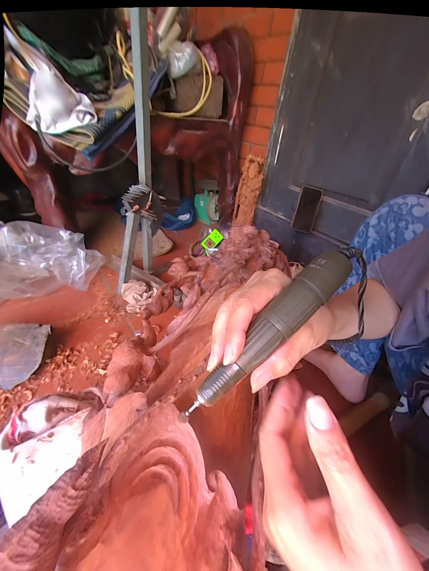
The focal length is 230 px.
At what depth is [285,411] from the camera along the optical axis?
0.171m

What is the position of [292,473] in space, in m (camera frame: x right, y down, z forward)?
(0.048, 0.116, 0.141)

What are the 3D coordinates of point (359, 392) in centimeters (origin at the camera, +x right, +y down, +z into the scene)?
(32.1, 23.8, 50.7)

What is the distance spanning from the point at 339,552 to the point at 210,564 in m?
0.091

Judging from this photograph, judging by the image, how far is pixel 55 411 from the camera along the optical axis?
0.324 m

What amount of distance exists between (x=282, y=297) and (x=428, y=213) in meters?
0.425

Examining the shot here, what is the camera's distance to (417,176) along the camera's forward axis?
2.093 feet

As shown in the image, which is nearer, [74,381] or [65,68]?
[74,381]

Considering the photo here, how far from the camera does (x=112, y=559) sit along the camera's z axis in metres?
0.131

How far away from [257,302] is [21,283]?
778mm

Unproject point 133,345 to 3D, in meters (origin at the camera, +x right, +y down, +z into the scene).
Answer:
(-0.104, 0.078, 0.295)

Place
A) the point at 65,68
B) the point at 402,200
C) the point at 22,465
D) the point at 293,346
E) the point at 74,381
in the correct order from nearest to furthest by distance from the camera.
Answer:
the point at 293,346
the point at 22,465
the point at 402,200
the point at 74,381
the point at 65,68

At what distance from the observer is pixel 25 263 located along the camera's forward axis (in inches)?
27.97

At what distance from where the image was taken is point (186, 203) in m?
1.179

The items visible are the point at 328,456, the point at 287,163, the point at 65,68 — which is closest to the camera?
the point at 328,456

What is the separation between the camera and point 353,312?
0.826ft

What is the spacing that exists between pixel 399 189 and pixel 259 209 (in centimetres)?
51.5

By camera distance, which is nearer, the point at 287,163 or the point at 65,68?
the point at 65,68

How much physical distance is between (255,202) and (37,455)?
39.39 inches

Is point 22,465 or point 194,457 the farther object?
point 22,465

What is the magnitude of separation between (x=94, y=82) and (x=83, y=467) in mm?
911

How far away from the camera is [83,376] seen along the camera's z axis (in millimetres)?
524

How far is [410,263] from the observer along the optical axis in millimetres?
263
